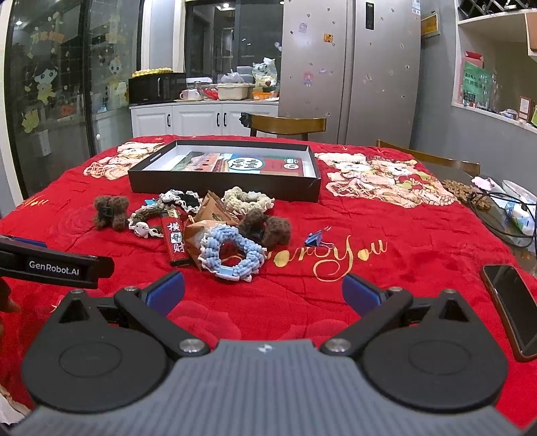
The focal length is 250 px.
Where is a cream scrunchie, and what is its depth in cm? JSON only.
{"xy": [239, 202], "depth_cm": 33.1}
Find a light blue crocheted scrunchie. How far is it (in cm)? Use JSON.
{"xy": [221, 233], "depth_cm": 24.3}
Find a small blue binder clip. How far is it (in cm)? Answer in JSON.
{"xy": [314, 239], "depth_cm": 27.9}
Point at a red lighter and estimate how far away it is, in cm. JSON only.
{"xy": [172, 223], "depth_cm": 28.1}
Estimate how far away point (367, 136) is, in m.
1.484
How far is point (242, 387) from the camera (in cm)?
4.2
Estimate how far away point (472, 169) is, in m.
0.732
